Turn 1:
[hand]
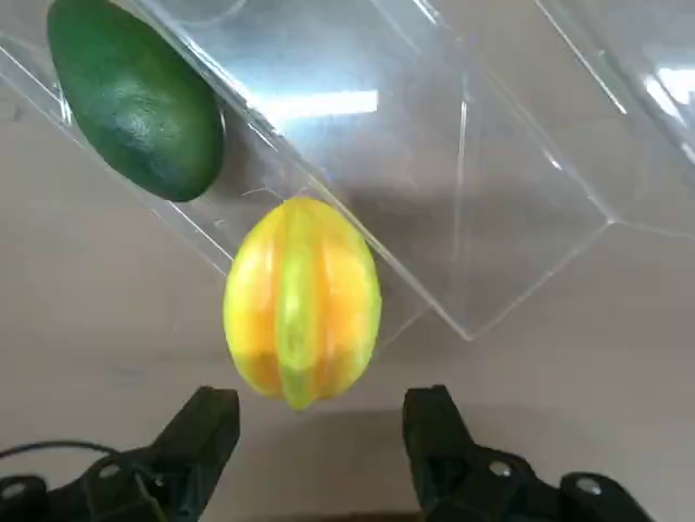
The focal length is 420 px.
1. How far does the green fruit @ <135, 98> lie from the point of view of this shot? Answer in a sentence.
From the look of it, the green fruit @ <135, 98> is 16.8 cm from the camera.
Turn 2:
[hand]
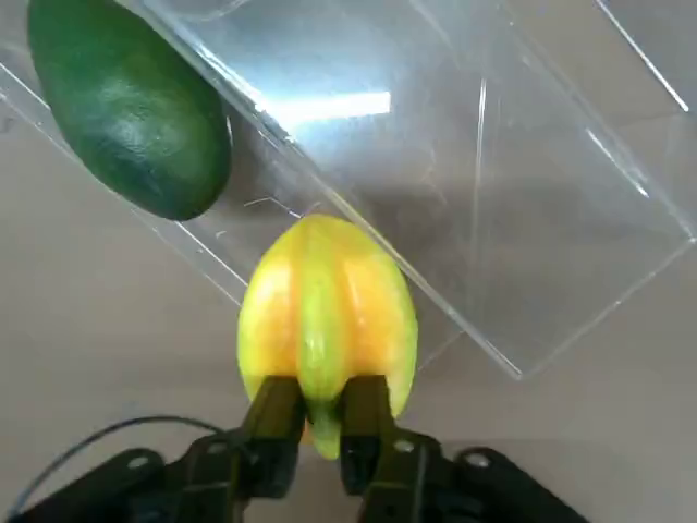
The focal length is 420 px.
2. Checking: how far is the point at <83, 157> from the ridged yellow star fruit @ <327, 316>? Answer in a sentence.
The ridged yellow star fruit @ <327, 316> lies at a distance from the point at <83, 157> of about 10.8 cm.
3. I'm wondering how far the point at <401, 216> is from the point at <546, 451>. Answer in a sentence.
The segment joining the point at <546, 451> and the point at <401, 216> has a length of 18.1 cm.
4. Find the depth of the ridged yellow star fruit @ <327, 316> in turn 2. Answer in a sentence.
The ridged yellow star fruit @ <327, 316> in turn 2 is at a depth of 14.5 cm.
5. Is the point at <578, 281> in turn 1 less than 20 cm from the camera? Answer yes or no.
no
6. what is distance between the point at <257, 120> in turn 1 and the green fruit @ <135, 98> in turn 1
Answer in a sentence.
The distance of the point at <257, 120> in turn 1 from the green fruit @ <135, 98> in turn 1 is about 8.9 cm.
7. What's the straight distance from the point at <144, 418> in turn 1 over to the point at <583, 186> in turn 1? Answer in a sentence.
The distance from the point at <144, 418> in turn 1 to the point at <583, 186> in turn 1 is 33.8 cm.
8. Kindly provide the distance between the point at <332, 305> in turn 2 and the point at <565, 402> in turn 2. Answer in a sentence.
The direct distance between the point at <332, 305> in turn 2 and the point at <565, 402> in turn 2 works out to 19.5 cm.
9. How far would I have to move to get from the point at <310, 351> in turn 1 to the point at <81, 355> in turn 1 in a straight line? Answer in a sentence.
Measured point to point, the point at <310, 351> in turn 1 and the point at <81, 355> in turn 1 are 20.2 cm apart.
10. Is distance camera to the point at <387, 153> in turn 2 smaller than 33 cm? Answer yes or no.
yes
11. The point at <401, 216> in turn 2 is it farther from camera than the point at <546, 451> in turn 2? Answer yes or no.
no
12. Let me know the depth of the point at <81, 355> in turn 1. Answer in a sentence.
The picture puts the point at <81, 355> in turn 1 at a depth of 29.1 cm.
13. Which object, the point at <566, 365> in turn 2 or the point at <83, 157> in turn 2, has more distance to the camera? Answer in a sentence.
Measured from the camera, the farther of the point at <566, 365> in turn 2 and the point at <83, 157> in turn 2 is the point at <566, 365> in turn 2.
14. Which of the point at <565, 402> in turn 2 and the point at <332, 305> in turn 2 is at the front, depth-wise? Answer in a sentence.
Of the point at <565, 402> in turn 2 and the point at <332, 305> in turn 2, the one in front from the camera's view is the point at <332, 305> in turn 2.
